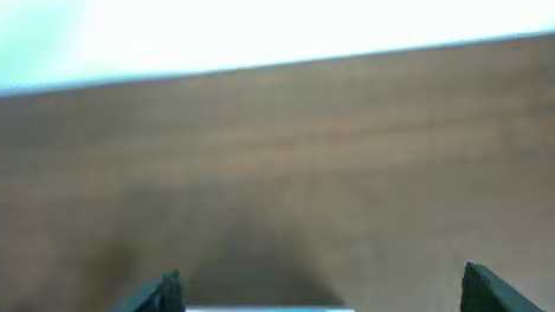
estimated depth of pixel 272,25 = 42.8 cm
pixel 226,105 distance from viewpoint = 47.2 cm
lens-to-pixel 19,49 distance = 44.1 cm
